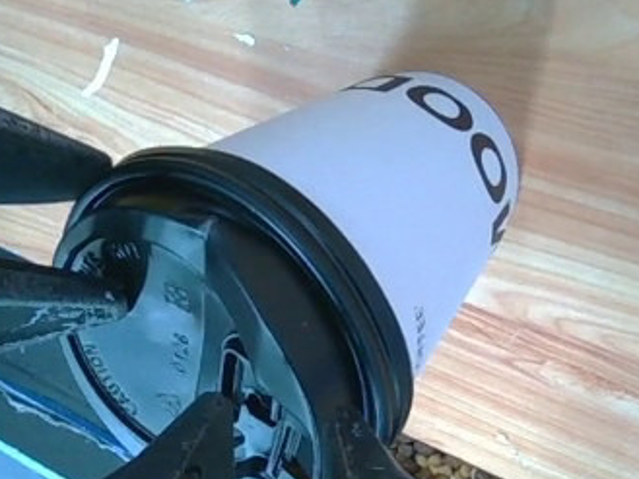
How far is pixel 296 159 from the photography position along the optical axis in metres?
0.176

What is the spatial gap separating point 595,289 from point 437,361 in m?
0.066

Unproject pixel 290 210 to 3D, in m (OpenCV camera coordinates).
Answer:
(-0.005, -0.005, 0.159)

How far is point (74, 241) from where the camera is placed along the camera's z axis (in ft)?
0.575

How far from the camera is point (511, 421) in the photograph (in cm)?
29.0

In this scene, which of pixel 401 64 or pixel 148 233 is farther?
pixel 401 64

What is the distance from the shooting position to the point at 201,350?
17.1cm

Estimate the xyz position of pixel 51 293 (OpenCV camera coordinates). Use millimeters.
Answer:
(-52, 11, 161)

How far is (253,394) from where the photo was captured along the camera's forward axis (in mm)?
165

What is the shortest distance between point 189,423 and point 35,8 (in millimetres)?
247

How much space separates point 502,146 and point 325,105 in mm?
54

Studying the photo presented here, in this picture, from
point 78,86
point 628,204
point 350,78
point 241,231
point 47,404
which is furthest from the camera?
point 47,404

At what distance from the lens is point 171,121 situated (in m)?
0.313

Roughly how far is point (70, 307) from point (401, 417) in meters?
0.070

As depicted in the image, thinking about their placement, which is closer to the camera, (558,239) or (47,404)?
(558,239)

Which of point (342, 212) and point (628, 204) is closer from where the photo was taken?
point (342, 212)

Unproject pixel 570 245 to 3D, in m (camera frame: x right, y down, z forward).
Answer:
(0.075, 0.002, 0.249)

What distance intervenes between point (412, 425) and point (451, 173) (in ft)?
0.460

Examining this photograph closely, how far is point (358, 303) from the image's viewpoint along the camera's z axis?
0.158 meters

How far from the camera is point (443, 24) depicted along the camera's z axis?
24.1cm

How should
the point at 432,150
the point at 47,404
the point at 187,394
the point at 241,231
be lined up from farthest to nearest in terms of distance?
the point at 47,404
the point at 432,150
the point at 187,394
the point at 241,231

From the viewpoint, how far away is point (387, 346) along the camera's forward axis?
6.31 inches

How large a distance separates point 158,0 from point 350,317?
0.177 meters
